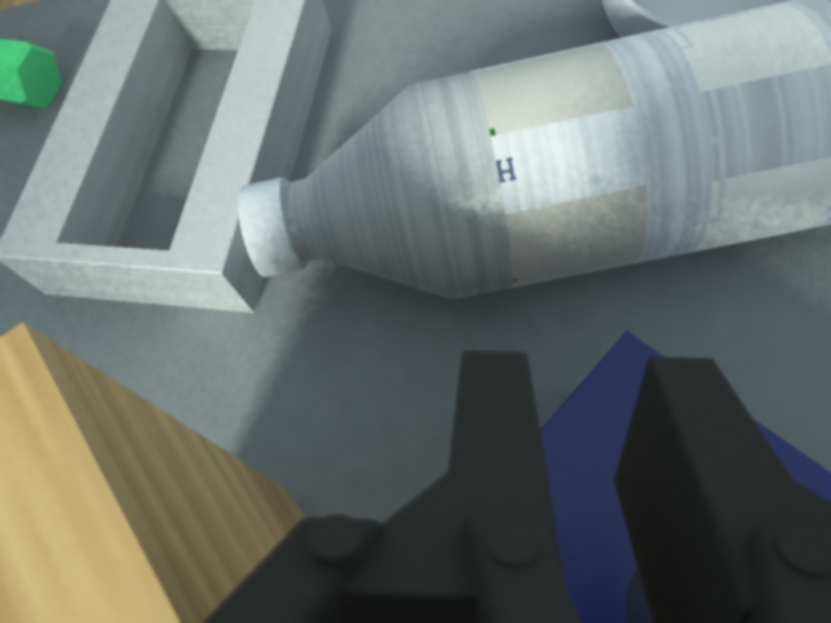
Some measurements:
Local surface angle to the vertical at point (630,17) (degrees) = 2
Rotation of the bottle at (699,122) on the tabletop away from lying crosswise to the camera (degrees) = 9
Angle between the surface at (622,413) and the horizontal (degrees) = 0
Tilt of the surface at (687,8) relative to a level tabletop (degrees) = 0
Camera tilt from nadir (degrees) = 27
